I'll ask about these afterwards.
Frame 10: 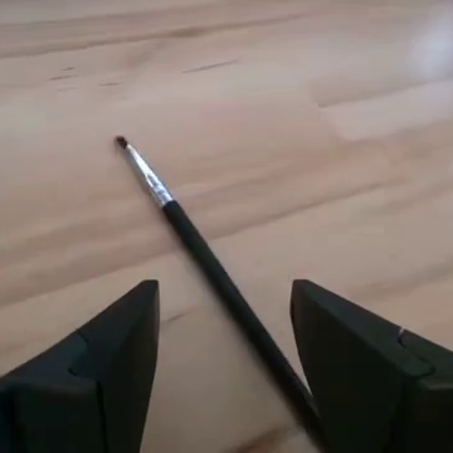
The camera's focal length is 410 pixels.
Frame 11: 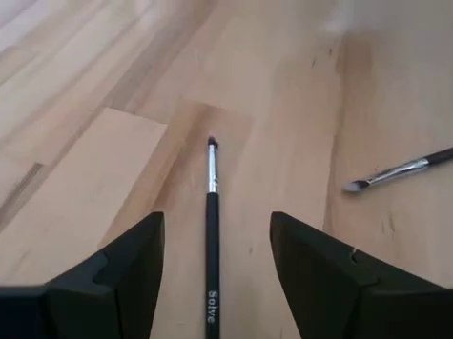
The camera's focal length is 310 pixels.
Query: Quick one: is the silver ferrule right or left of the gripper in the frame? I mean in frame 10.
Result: left
